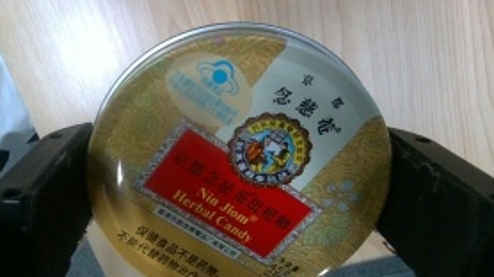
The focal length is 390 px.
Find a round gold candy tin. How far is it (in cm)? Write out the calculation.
Position in the image: (239, 144)
Opposite edges: (89, 162), (390, 162)
Apparent size = 390 - 89 = 301 px
Actual size ~ 6.6 cm
Depth = focal length * actual size / apparent size = 390 * 6.6 / 301 = 8.6 cm
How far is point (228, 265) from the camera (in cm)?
9.1
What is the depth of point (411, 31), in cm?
26.9
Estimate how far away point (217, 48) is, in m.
0.076
